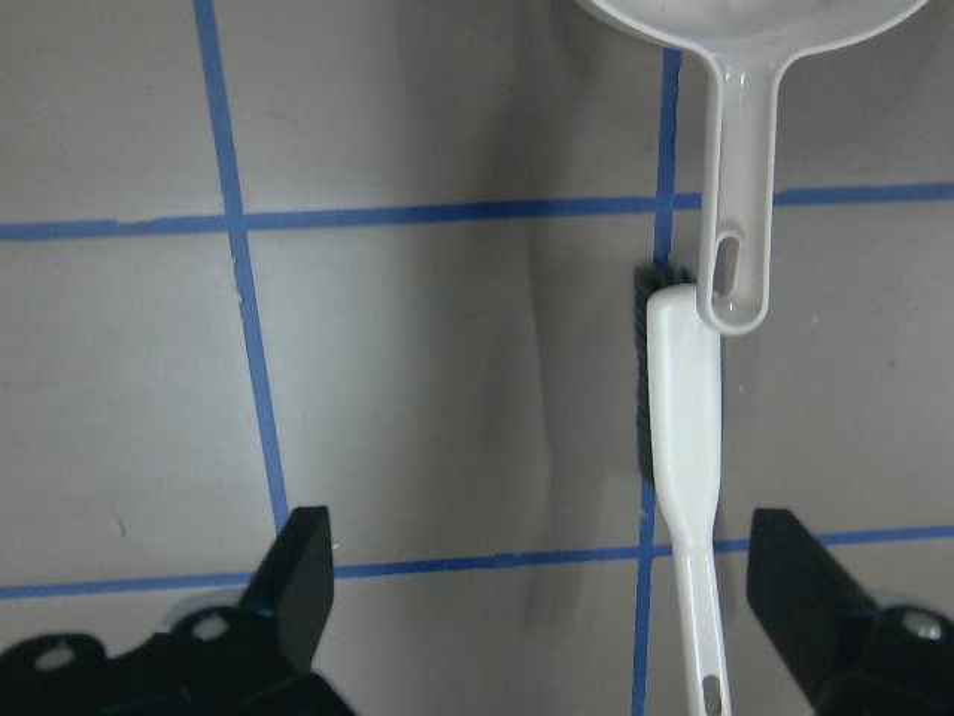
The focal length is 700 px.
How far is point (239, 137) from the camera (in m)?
0.373
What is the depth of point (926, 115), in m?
0.391
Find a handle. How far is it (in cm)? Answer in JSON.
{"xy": [743, 88], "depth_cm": 31.6}
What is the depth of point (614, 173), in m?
0.391
